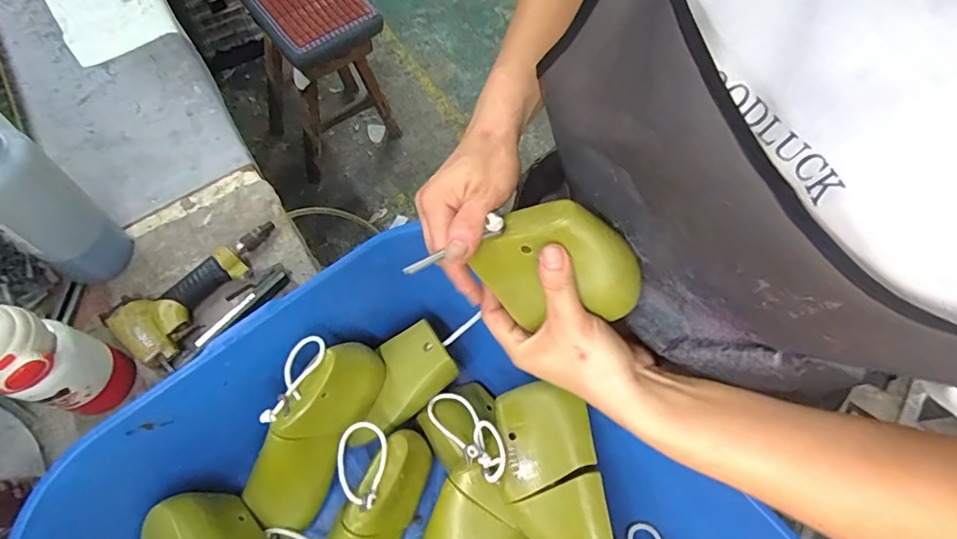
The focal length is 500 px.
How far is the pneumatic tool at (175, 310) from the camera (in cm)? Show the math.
Edges: (114, 338), (274, 224)
Actual span across the view ≈ 25.8 cm
Span in the image = √((274 - 114)² + (338 - 224)²) = 196 px
Distance = focal length · actual span / span in the image = 500 · 25.8 / 196 = 65.8 cm
